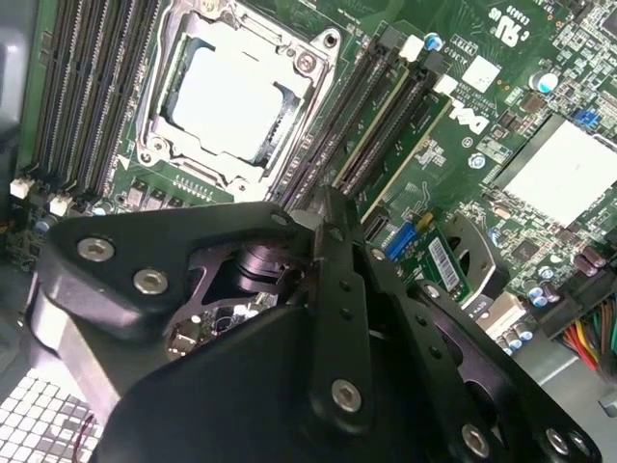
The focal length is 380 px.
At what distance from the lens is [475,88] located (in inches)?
6.88

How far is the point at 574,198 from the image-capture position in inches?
7.47

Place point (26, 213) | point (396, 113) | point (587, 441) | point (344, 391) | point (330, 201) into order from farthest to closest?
point (26, 213) → point (396, 113) → point (330, 201) → point (587, 441) → point (344, 391)

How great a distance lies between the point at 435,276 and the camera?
17.2 centimetres

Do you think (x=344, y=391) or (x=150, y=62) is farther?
(x=150, y=62)

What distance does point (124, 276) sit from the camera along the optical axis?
7.1 cm

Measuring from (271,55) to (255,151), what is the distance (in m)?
0.045

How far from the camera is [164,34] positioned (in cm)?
16.5

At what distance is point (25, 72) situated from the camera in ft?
0.586

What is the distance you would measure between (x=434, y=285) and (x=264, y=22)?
4.99 inches

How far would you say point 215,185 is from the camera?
201 millimetres

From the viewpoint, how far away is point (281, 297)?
118 mm

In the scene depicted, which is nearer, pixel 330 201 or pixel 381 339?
pixel 381 339

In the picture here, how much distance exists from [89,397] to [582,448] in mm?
103

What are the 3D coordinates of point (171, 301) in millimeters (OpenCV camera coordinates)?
(-25, 14, 71)

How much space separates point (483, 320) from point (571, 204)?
0.284 ft

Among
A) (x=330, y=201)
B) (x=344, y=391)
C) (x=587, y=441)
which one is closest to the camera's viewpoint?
(x=344, y=391)

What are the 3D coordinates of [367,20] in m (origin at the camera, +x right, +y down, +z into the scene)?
(0.026, -0.089, 0.162)

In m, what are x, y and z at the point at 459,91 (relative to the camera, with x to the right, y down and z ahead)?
(0.071, -0.064, 0.176)

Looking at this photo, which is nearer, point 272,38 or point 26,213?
point 272,38

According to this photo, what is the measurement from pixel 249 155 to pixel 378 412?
14.5 centimetres

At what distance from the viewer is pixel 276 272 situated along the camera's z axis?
4.62 inches

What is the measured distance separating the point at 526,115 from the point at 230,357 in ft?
0.588
